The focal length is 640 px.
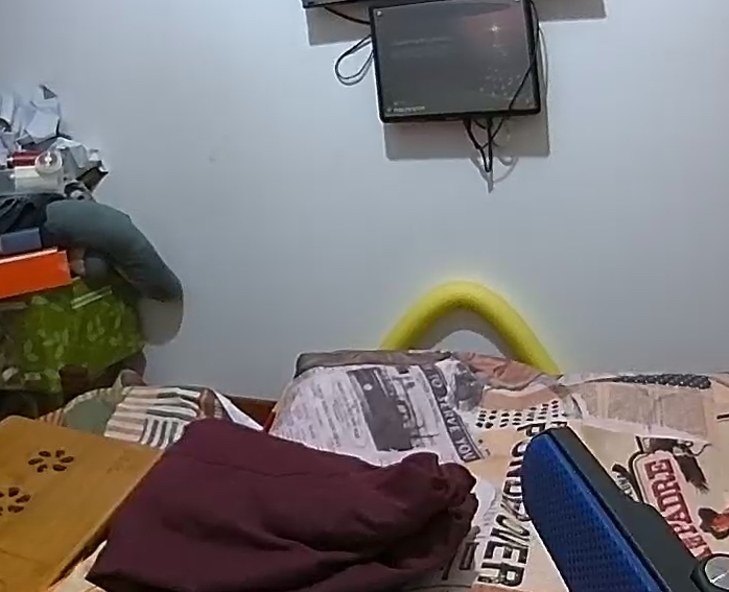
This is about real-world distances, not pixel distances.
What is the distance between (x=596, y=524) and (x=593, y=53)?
1556mm

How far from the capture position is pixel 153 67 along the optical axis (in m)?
1.79

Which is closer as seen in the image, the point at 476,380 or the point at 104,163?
the point at 476,380

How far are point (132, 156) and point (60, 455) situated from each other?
3.863 feet

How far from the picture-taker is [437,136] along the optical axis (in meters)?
1.60

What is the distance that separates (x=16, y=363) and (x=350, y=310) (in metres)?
0.98

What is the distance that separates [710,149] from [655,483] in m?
1.01

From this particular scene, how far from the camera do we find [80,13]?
5.970 ft

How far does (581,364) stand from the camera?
1654 millimetres

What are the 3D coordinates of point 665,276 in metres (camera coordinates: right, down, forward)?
(0.779, -0.039, 1.526)

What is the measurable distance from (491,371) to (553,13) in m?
0.95

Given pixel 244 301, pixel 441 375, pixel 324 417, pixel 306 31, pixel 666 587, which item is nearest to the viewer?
pixel 666 587

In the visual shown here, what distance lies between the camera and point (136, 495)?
528 millimetres

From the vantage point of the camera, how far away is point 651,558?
3.39 inches

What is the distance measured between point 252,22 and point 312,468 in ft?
4.69

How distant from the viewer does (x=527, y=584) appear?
545 mm

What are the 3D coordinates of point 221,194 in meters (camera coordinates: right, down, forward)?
(-0.417, -0.298, 1.844)

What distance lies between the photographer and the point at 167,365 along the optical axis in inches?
81.84

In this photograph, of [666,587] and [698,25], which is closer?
[666,587]

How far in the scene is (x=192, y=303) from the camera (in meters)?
1.98

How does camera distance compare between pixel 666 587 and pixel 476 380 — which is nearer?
pixel 666 587

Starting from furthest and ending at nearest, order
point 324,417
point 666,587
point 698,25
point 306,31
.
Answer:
point 306,31, point 698,25, point 324,417, point 666,587

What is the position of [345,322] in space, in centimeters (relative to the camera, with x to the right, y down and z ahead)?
(-5.4, 7.4, 182.9)
